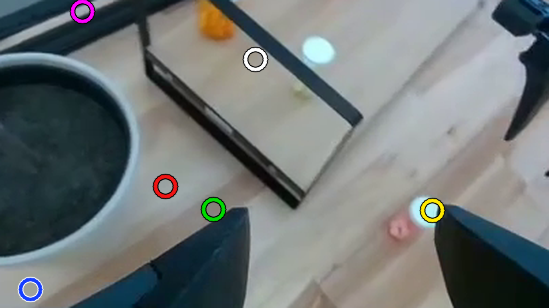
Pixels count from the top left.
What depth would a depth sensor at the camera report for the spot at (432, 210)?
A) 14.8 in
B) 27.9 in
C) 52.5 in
A) 14.8 in
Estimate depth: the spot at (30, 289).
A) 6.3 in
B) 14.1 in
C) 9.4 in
B) 14.1 in
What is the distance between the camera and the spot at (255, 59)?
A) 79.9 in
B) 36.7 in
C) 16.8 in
C) 16.8 in
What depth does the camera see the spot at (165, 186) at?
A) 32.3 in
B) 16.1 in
B) 16.1 in
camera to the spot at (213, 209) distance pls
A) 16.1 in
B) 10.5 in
A) 16.1 in
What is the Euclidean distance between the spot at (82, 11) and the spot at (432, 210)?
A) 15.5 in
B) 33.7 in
A) 15.5 in
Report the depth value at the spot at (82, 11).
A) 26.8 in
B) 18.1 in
B) 18.1 in
